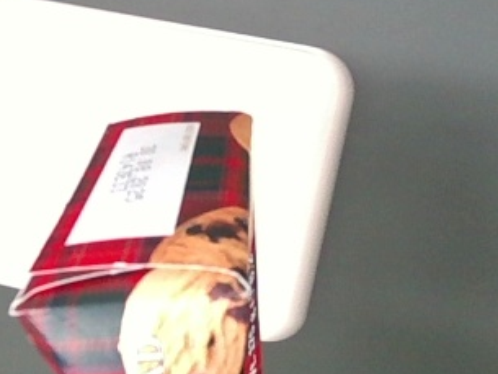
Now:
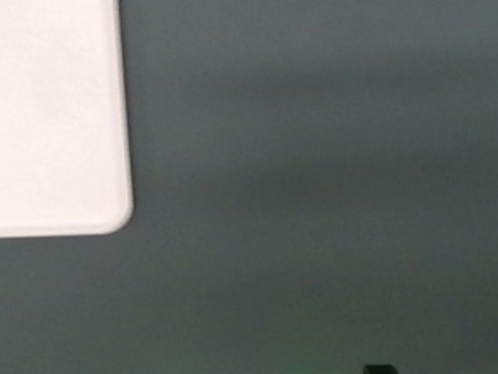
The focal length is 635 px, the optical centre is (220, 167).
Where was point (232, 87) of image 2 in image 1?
[404, 261]
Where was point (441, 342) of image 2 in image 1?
out of view
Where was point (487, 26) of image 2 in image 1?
out of view
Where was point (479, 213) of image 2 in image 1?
out of view
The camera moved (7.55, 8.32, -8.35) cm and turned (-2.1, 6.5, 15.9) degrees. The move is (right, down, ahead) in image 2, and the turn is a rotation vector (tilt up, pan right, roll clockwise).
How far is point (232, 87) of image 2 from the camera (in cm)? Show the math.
In image 1: (404, 261)
Lens distortion: small
Without the rotation = (404, 261) rotated by (2.1, -6.5, -15.9) degrees = (343, 193)
Disparity in x = 343 - 232 = 111 px
Pixels from centre = 343 - 220 = 123 px
Depth = (focal length × move right - pixels from centre × move ahead) / disparity = (635 × 7.55 - 123 × (-8.35)) / 111 = (4794.25 - (-1027.05)) / 111 = 5821.3 / 111 = 52.4 cm
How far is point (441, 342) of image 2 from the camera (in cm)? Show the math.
In image 1: out of view, so can't triangulate
Depth by eye ≈ 61.9 cm
